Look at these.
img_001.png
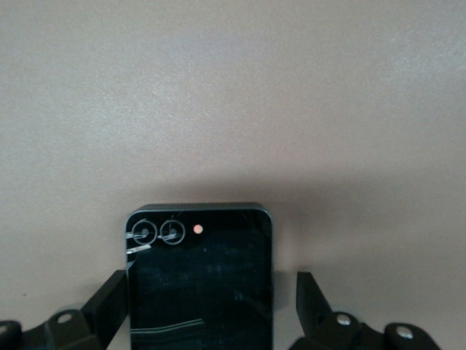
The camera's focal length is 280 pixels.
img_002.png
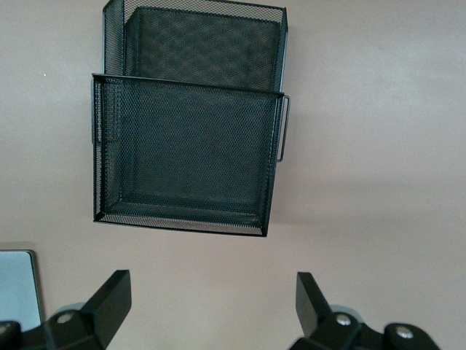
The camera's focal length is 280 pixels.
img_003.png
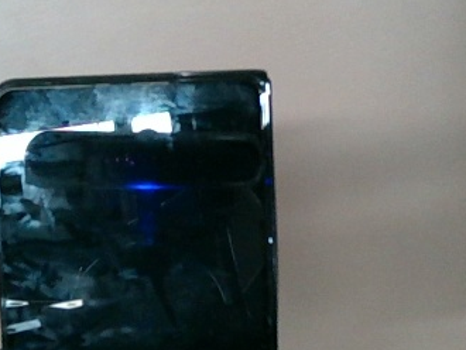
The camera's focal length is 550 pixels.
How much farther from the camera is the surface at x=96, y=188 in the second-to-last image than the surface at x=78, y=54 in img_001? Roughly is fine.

25 centimetres

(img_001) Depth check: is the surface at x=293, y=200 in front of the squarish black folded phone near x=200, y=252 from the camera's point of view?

no

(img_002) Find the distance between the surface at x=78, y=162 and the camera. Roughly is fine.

approximately 53 centimetres

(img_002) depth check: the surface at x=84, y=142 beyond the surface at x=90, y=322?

yes

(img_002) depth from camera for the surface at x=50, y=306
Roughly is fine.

approximately 59 centimetres

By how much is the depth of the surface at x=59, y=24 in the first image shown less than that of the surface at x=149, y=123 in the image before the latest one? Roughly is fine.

32 centimetres

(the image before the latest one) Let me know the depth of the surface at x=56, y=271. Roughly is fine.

approximately 57 centimetres

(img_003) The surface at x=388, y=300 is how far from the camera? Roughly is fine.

approximately 37 centimetres

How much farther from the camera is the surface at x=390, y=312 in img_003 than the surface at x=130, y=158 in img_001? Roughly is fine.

23 centimetres

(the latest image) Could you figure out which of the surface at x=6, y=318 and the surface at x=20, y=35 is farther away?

the surface at x=20, y=35

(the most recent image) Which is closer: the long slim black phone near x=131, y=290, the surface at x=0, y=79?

the long slim black phone near x=131, y=290

